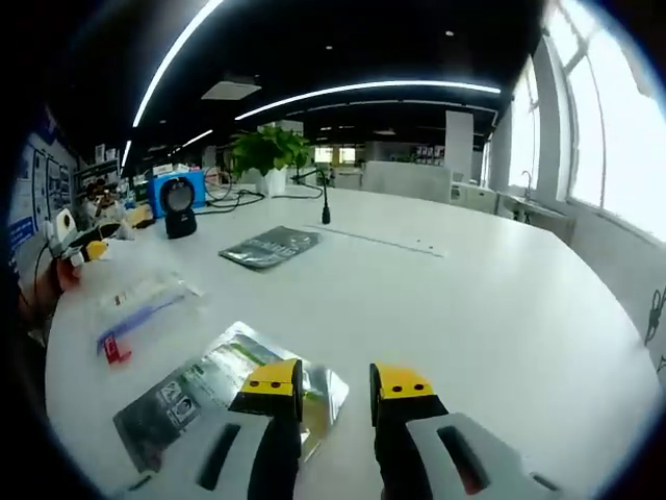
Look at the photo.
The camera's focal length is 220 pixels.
- closer to viewer the plant near (269, 151) vs the small microphone stand near (326, 210): small microphone stand
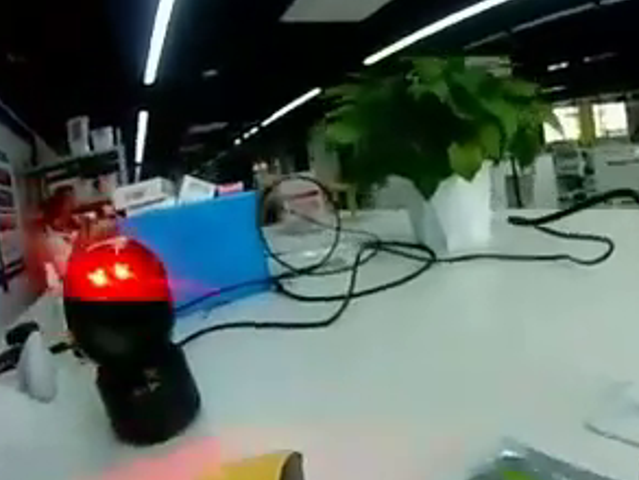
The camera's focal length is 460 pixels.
- closer to viewer the dark scanner near (129, 337) vs the potted plant near (439, 140): dark scanner
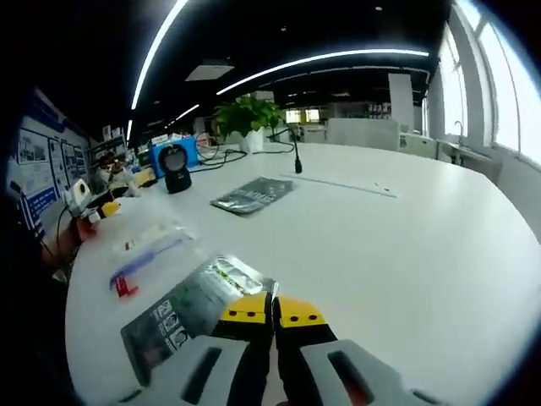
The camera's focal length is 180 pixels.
- closer to viewer the counter near (406, 245) vs the point at (186, 295): point at (186, 295)
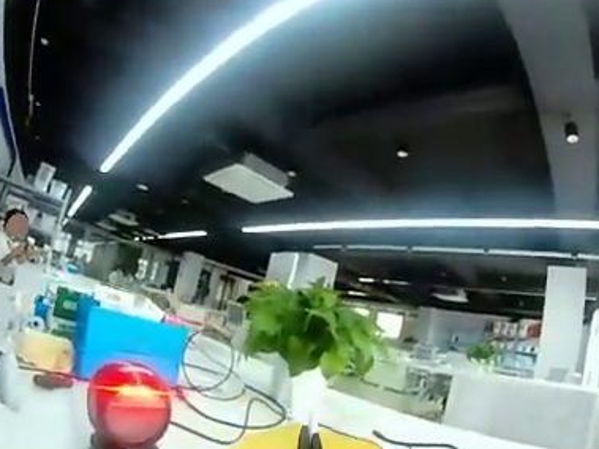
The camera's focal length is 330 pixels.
- closer to viewer the blue box near (125, 345) vs the scanner near (128, 413): scanner
